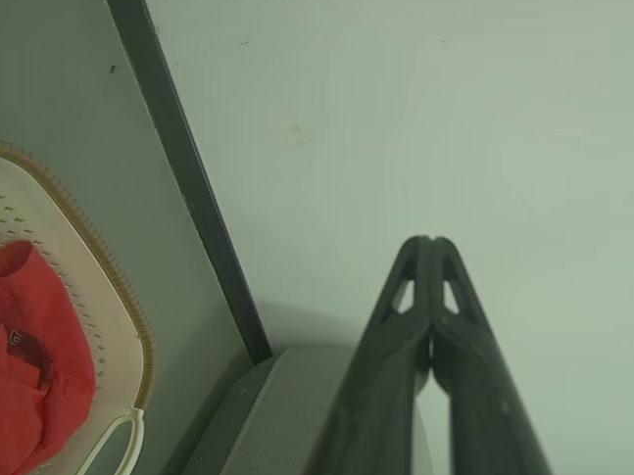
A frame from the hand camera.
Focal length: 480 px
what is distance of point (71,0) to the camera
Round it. ~60 cm
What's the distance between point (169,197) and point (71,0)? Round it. ~26 cm
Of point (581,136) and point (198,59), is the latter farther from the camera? yes
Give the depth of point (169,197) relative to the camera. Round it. ~73 cm
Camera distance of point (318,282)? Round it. ~76 cm
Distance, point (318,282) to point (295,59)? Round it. ~34 cm
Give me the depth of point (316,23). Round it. ~57 cm
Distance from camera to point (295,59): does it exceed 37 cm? yes
